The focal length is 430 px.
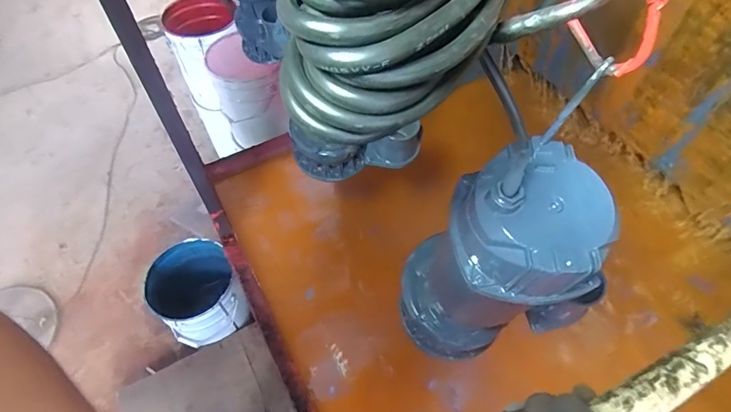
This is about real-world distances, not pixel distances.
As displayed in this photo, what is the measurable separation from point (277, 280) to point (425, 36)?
4.050 ft

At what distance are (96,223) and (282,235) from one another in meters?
1.204

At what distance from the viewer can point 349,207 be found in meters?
1.330

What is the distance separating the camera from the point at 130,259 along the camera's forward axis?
1826 mm

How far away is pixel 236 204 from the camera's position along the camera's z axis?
142.8cm

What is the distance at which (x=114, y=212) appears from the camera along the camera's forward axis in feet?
6.713

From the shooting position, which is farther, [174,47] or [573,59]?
[174,47]

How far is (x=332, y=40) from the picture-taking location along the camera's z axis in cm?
13.9

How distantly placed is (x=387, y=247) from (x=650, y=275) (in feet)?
2.504

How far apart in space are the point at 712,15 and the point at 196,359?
167.4 centimetres

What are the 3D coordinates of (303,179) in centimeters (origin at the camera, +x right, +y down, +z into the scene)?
(-20.0, -8.4, 139.0)

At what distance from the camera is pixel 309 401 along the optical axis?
0.984 metres

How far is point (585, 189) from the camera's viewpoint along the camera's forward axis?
13.98 inches

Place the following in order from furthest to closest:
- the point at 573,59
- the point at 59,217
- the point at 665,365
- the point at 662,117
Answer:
the point at 59,217 > the point at 573,59 > the point at 662,117 > the point at 665,365

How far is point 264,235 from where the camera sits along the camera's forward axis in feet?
4.506

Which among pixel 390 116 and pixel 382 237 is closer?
pixel 390 116

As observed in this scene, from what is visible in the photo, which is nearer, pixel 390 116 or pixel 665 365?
pixel 390 116

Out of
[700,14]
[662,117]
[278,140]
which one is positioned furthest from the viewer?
[278,140]

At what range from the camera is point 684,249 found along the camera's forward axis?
1292 mm

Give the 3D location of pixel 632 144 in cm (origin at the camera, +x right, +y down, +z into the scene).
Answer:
(76.3, -17.4, 124.1)

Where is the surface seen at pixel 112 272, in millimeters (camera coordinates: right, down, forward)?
(-1046, 275, 1794)

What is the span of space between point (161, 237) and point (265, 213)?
76.1 cm

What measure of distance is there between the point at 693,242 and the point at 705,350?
1.163m
